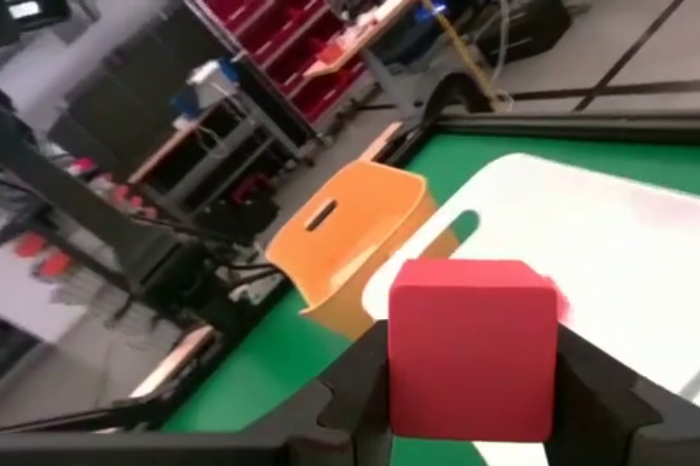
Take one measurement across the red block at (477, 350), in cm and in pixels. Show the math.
Physical size ~ 3.0 cm
Edges: (389, 348), (555, 352)
Size in the image = sqrt((555 - 389)**2 + (352 - 348)**2) = 166 px
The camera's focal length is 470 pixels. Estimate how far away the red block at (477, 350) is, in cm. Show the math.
Depth = focal length * physical size / size in the image = 470 * 3.0 / 166 = 8.5 cm
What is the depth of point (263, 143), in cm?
354.9
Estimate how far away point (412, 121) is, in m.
0.621
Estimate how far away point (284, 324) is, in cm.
52.5
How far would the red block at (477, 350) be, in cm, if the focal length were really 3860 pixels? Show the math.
Depth = focal length * physical size / size in the image = 3860 * 3.0 / 166 = 69.8 cm
